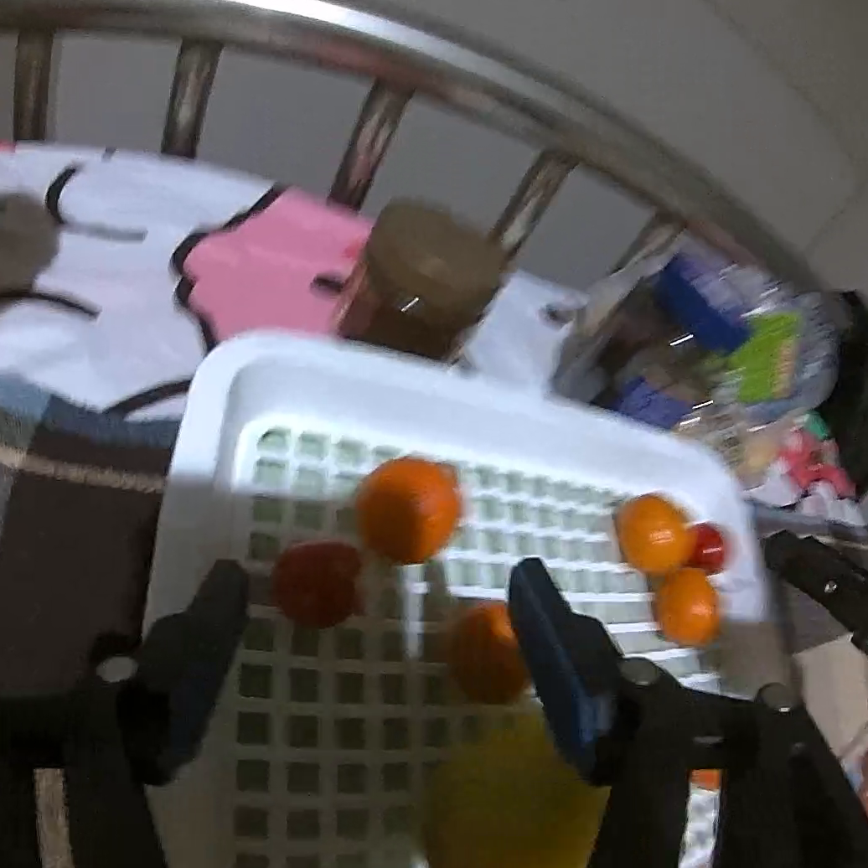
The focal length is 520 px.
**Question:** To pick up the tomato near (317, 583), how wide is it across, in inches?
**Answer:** About 1.1 inches.

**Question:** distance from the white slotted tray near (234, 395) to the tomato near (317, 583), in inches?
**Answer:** About 3.1 inches.

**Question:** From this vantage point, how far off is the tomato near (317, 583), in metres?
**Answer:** About 0.147 metres.

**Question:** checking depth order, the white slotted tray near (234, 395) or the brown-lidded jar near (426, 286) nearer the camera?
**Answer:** The white slotted tray.

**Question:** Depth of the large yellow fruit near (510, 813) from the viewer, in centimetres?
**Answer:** About 9.2 centimetres.

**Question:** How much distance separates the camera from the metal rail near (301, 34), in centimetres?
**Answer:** About 26.2 centimetres.

